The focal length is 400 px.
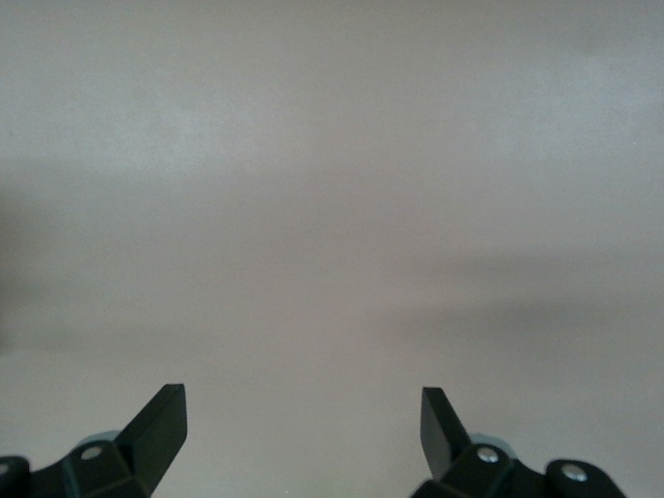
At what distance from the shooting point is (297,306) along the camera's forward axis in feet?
1.861

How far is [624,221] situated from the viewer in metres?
0.543

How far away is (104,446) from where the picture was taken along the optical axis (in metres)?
0.108

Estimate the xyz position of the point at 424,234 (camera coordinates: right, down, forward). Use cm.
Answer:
(12.3, -2.1, 54.8)

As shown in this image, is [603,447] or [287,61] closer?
[287,61]

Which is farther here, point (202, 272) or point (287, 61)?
point (202, 272)

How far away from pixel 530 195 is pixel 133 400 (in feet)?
2.105

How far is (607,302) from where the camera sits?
563 millimetres

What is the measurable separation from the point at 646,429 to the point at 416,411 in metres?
0.347

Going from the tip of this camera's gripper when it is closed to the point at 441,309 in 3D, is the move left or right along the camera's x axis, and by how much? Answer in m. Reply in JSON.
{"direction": "right", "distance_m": 0.162}

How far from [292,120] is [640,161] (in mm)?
465

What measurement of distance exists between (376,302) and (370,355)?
80 mm

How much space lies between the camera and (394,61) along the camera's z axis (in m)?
0.509

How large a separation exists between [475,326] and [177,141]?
1.580ft

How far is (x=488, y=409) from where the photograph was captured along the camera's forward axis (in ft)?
1.947

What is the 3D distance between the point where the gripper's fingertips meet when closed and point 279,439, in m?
0.501

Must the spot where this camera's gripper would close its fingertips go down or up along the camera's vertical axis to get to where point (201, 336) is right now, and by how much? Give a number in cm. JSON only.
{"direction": "down", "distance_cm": 6.4}

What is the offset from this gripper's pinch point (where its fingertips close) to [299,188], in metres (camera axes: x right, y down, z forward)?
(-0.036, -0.143, 0.374)

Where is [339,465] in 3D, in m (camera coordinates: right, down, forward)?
(0.008, 0.329, 0.612)

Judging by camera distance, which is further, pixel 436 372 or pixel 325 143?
pixel 436 372

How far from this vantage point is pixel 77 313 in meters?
0.571

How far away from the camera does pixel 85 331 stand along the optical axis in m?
0.576

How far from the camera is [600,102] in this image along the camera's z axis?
516 millimetres

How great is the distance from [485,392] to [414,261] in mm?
226

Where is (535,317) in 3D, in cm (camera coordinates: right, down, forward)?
(28.6, 9.6, 56.8)
